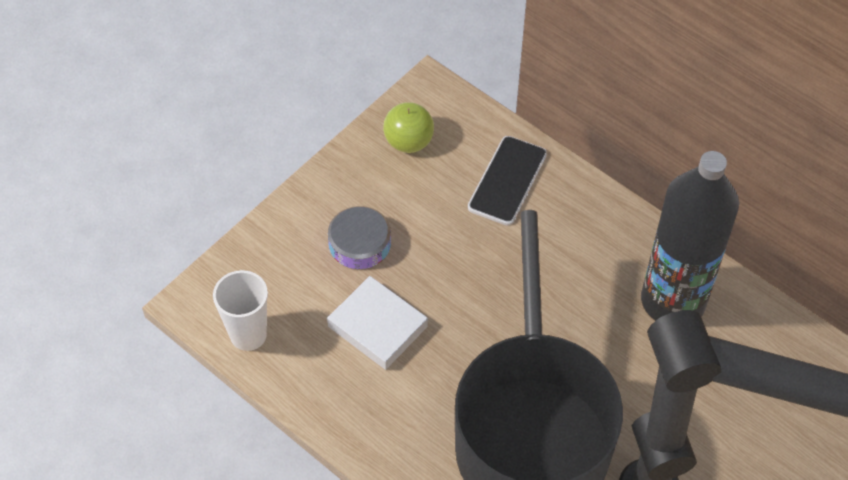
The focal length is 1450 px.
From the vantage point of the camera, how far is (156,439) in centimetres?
253.1

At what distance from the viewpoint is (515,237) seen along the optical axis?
1.99 metres

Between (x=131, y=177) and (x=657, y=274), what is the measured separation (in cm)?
132.9

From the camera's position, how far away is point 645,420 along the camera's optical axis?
5.408 ft

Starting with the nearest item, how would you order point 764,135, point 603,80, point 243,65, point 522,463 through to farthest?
point 522,463, point 764,135, point 603,80, point 243,65

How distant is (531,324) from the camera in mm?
1782

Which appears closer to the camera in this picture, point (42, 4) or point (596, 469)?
point (596, 469)

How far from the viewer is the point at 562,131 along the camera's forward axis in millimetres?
2551

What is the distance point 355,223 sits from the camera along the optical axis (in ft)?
6.43

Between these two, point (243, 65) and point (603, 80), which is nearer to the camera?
point (603, 80)

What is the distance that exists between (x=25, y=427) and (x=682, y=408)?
1411 mm

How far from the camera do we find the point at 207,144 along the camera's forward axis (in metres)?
2.88

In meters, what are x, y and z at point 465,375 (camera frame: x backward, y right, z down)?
(-1.748, 0.050, 0.163)

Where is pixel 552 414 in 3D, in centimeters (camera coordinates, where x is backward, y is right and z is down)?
(-184.0, 16.3, 22.1)

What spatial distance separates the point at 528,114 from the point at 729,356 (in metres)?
1.19

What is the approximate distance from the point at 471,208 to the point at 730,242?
0.61 m

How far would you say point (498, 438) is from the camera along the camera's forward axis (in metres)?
1.82
